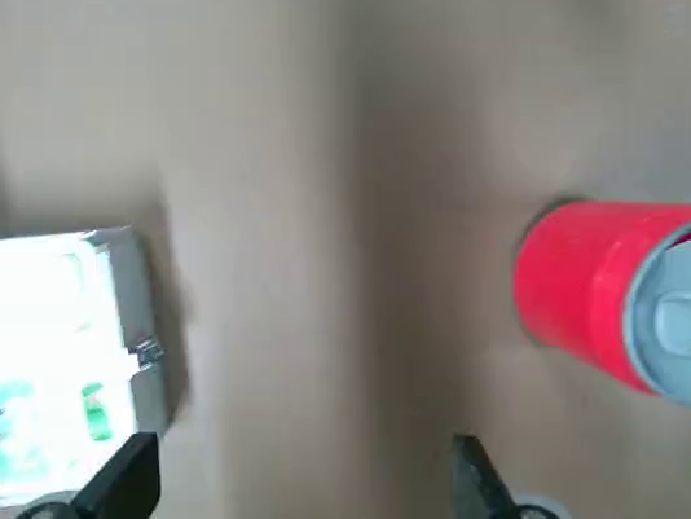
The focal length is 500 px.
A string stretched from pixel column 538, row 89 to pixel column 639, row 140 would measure 0.14 meters.
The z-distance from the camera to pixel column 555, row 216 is 0.58 meters.
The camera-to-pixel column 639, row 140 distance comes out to 0.61 meters.
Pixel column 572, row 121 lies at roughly 0.60 meters from the camera.
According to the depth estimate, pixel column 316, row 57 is 0.56 meters from the camera.
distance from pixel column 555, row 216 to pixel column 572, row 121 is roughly 0.12 meters
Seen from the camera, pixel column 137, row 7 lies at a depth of 0.54 meters.
